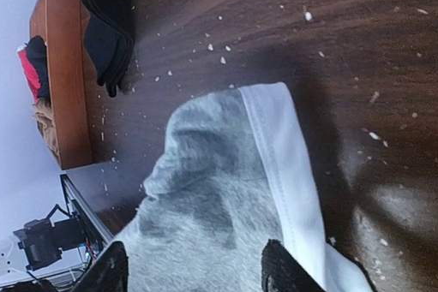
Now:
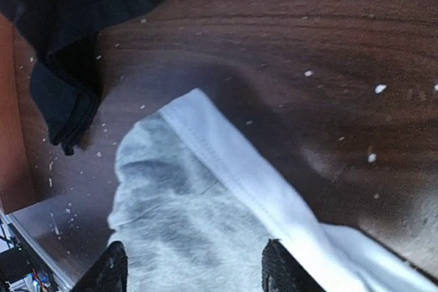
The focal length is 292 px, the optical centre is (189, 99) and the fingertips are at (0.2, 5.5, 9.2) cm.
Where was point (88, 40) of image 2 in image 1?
out of view
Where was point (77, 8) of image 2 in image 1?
out of view
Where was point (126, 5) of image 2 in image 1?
out of view
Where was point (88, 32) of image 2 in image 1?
out of view
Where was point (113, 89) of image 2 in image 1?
[141, 28]
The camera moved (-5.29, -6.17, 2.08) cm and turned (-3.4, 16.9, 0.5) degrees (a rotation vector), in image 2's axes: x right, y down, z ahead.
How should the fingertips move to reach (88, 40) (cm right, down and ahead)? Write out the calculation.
Same point in image 1: out of view, so can't triangulate
Depth by eye ≈ 17.5 cm
Right of the camera ≈ -6.4 cm
Down from the camera ≈ -3.8 cm
From the fingertips = (right, down, depth) − fingertips = (-6.4, -3.8, 17.5) − (0.2, 5.5, 9.2) = (-6.6, -9.3, 8.3) cm
If I closed now, would that point be between the fingertips? no
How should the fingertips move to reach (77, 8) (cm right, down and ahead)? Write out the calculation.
Same point in image 1: out of view, so can't triangulate
Depth by eye ≈ 13.7 cm
Right of the camera ≈ -5.8 cm
Down from the camera ≈ -4.7 cm
From the fingertips = (right, down, depth) − fingertips = (-5.8, -4.7, 13.7) − (0.2, 5.5, 9.2) = (-6.0, -10.2, 4.5) cm
If I closed now, would that point be between the fingertips? no
